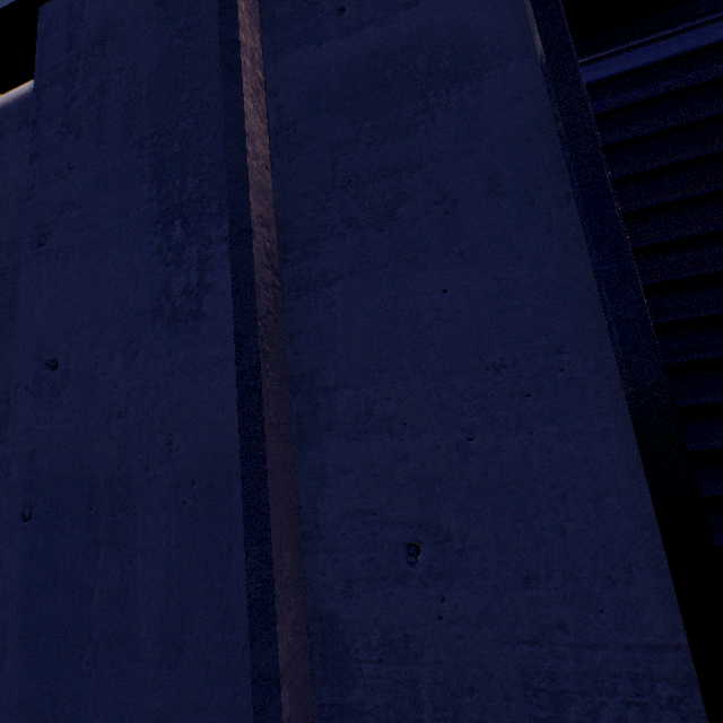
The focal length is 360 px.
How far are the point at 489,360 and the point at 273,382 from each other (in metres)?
0.65

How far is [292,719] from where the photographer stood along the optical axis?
0.93 m

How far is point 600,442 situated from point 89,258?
66.8 inches

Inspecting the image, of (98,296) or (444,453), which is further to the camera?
(98,296)

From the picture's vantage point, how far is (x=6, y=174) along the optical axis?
183 centimetres

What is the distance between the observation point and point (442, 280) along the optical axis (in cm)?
112

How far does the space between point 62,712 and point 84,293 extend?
1243 millimetres

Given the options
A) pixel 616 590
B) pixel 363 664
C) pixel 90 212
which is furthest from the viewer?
pixel 90 212

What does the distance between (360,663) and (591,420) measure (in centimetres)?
92

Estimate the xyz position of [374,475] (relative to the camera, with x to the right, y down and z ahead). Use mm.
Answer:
(39, 340, 1082)

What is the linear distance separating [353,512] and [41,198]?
5.39 ft

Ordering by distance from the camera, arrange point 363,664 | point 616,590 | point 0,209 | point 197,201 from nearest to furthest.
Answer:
point 616,590, point 363,664, point 197,201, point 0,209

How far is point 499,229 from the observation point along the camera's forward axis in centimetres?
109

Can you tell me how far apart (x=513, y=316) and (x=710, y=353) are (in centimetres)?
67

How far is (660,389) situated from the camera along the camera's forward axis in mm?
877

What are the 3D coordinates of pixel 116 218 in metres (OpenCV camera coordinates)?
(-0.85, -0.50, 1.25)

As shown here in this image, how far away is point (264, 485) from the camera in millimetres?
994

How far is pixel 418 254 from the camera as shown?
1.15m

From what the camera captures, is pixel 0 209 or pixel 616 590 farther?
pixel 0 209

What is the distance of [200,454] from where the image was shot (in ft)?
3.33

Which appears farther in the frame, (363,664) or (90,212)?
(90,212)

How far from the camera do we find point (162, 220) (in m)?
1.19

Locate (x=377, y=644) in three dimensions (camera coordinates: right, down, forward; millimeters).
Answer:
(46, 788, 1007)
